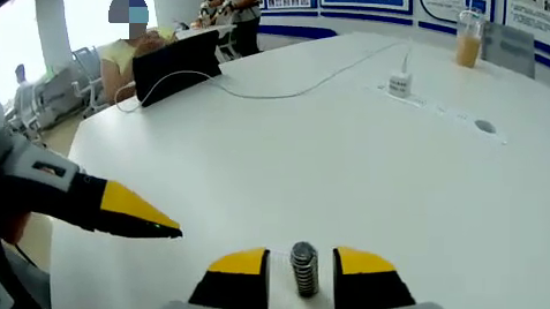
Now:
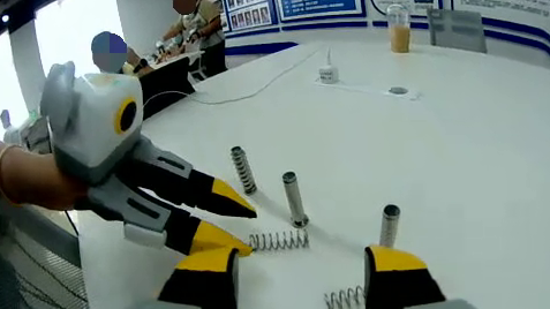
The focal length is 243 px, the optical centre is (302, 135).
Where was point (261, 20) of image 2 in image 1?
[299, 1]
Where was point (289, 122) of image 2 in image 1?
[357, 153]
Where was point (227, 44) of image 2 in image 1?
[262, 21]
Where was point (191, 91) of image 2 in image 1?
[217, 73]
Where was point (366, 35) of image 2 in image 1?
[412, 35]
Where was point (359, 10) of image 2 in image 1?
[405, 7]
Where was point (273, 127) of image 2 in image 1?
[334, 158]
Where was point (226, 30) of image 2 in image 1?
[262, 7]
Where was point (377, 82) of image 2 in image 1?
[456, 106]
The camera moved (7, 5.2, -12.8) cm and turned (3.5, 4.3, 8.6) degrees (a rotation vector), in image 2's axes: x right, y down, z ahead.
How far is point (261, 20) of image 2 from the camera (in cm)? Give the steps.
Match in image 1: (299, 1)
Lens distortion: too large to triangulate
Depth by eye ≈ 307.0 cm
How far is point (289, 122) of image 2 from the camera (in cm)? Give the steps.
Match in image 1: (357, 153)
Lens distortion: small
Corrected for the turn = (357, 153) rotated by (-3.5, -4.3, -8.6) degrees = (342, 161)
Parallax in x = 342 - 289 = 53 px
Pixels from centre = 342 - 302 = 40 px
Depth = (focal length · move right - pixels from centre · move ahead) / parallax = (243 · 7 - 40 · (-12.8)) / 53 = (1701 - (-512)) / 53 = 2213 / 53 = 41.8 cm
